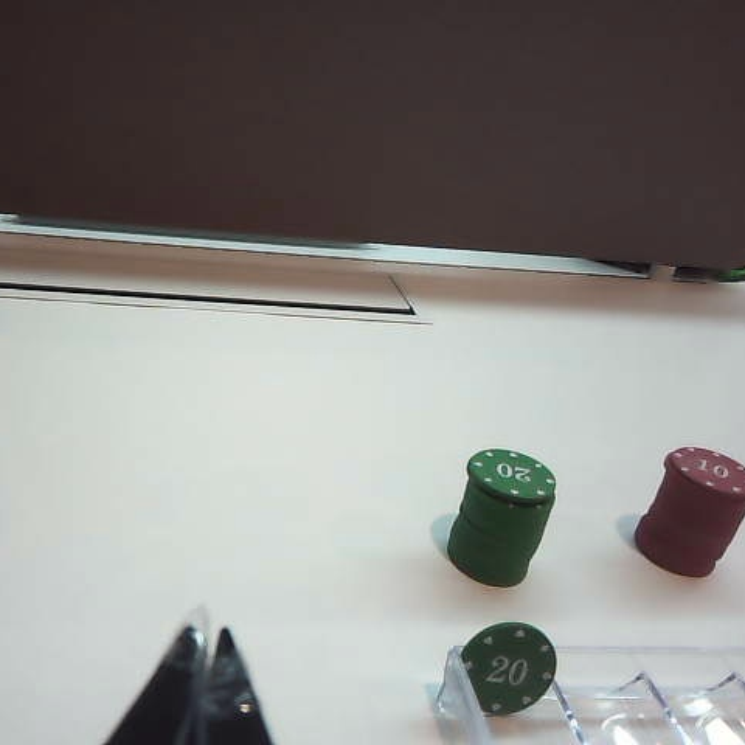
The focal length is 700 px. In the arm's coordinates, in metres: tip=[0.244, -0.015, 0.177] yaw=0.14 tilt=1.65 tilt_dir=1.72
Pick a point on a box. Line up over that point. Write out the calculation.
Box: pixel (630, 706)
Going straight down, the gripper lands: below the image
Offset right in the image ≈ 0.161 m
Offset up in the image ≈ 0.135 m
Image right, in the arm's axes = (cos(yaw), sin(yaw)) = (cos(0.14), sin(0.14)) = (0.990, 0.140)
Image up, in the arm's axes = (-sin(yaw), cos(yaw)) = (-0.140, 0.990)
Move = offset right × image right + offset up × image up = 0.161 × (0.990, 0.140) + 0.135 × (-0.140, 0.990) = (0.140, 0.156) m
Goal = tip + move = (0.244, -0.015) + (0.140, 0.156) = (0.384, 0.141) m
Length of the move = √(0.140² + 0.156²) = 0.210 m
Lined up before moving (within 0.02 m)? 0.210 ≥ 0.02, so no
